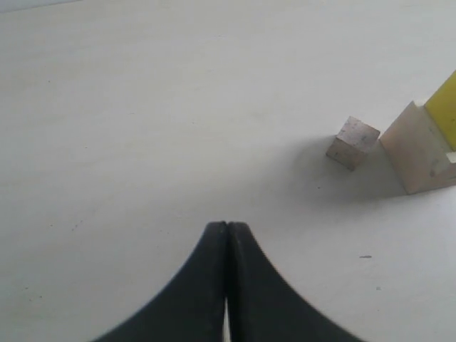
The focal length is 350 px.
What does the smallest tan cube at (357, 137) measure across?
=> Roughly 3.8 cm.
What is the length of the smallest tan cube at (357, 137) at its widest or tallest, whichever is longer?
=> Roughly 5.3 cm.
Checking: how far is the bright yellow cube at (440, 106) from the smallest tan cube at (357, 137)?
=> Roughly 8.5 cm.
